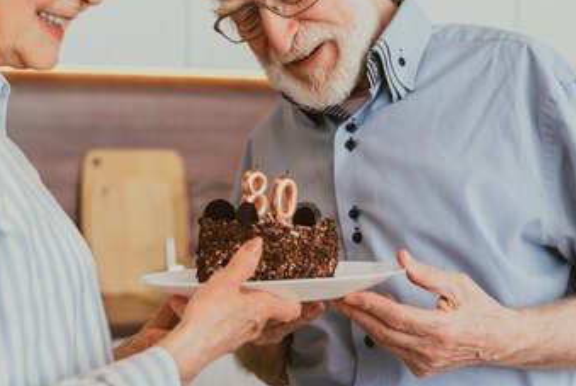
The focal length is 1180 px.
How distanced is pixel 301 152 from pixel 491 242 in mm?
298

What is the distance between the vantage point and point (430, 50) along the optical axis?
58.3 inches

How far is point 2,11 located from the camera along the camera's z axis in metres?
0.98

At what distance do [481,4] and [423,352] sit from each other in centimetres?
201

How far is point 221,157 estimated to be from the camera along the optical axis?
10.3ft

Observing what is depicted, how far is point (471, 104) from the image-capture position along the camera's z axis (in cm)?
140

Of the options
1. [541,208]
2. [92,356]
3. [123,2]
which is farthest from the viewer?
[123,2]

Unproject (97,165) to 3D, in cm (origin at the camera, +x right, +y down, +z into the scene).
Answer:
(-47, -7, 295)

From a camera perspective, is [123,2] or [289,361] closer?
[289,361]

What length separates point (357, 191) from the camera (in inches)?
55.8

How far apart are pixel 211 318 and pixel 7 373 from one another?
0.18 m

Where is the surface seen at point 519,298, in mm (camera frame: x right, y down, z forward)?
(262, 120, 1331)

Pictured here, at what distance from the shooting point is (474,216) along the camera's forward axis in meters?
1.34

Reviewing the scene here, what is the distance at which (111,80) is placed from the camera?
298 cm

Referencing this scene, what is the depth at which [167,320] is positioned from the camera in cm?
136

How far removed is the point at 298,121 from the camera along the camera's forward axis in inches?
60.6

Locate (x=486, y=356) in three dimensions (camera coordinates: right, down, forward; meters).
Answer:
(0.21, 0.17, 1.22)

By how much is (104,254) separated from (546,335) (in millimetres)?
1824

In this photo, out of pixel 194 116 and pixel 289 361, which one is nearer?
pixel 289 361

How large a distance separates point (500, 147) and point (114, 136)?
1782 millimetres

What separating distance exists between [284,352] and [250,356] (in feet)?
0.17

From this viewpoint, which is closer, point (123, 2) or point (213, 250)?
point (213, 250)

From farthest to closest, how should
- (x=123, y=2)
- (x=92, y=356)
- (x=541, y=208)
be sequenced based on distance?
(x=123, y=2), (x=541, y=208), (x=92, y=356)
